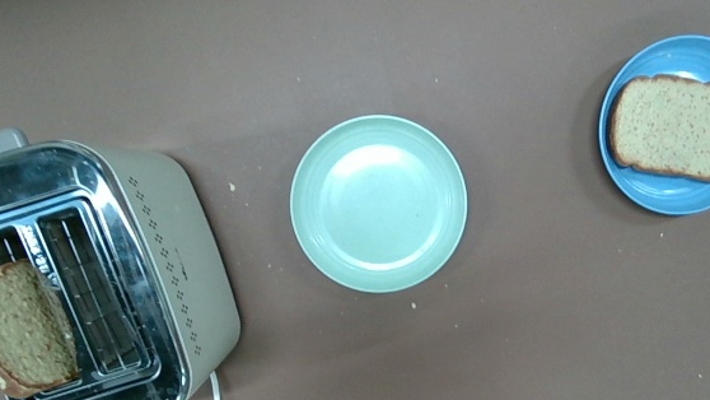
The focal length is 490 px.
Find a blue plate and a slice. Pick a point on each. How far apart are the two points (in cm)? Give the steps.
Blue plate: at (700, 57), depth ≈ 55.2 cm
Slice: at (671, 121), depth ≈ 54.7 cm
Gap across the image ≈ 8.2 cm
Depth gap = 55.2 - 54.7 = 0.5 cm
Straight-line distance = sqrt(gap across the image^2 + depth gap^2) = sqrt(8.2^2 + 0.5^2) = 8.2 cm
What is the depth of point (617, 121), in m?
0.549
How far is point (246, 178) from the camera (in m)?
0.567
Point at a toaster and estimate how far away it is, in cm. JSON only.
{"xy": [111, 223], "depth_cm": 38.8}
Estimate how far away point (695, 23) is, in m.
0.556
